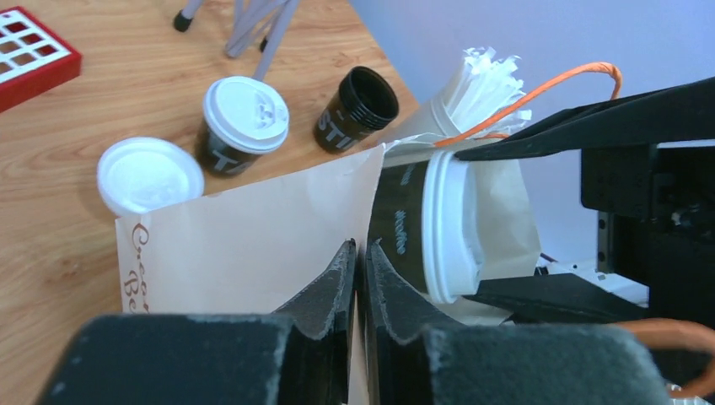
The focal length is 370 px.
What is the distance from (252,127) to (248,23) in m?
0.19

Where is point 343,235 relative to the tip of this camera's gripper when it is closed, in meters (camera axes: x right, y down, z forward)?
(-0.007, -0.005, 0.001)

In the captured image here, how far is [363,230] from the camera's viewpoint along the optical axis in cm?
13.8

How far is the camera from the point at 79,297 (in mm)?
306

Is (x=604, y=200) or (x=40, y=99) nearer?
(x=604, y=200)

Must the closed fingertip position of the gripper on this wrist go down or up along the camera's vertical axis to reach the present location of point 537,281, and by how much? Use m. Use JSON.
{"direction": "down", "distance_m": 0.027}

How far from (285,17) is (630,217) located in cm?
40.3

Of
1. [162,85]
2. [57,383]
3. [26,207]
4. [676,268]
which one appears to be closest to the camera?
[57,383]

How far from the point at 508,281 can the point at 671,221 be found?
0.08 m

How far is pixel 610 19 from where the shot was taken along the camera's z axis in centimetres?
61.3

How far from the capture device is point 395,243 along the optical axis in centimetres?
19.2

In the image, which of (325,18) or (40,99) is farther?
(325,18)

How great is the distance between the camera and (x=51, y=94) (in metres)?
0.36

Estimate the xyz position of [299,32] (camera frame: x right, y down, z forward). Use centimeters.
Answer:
(-11.6, -31.3, 65.3)

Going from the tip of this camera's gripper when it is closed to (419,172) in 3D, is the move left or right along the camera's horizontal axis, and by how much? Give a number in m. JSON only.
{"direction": "right", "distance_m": 0.031}

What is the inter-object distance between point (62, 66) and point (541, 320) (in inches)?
18.18

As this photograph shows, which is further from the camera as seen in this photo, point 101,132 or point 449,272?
point 101,132

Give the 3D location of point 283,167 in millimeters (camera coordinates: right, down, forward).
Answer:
(-110, -53, 501)

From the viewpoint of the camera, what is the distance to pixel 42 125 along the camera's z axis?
34.3 centimetres

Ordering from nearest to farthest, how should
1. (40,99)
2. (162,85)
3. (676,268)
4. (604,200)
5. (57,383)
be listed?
1. (57,383)
2. (676,268)
3. (604,200)
4. (40,99)
5. (162,85)

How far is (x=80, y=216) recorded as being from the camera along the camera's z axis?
331mm

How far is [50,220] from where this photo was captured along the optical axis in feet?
1.03

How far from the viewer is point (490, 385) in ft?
0.10

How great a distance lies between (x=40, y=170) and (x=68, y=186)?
25 millimetres

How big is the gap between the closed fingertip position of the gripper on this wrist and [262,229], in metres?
0.05

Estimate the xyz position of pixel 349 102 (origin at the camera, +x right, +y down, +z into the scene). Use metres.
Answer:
(-0.019, -0.136, 0.480)

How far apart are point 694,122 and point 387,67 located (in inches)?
28.32
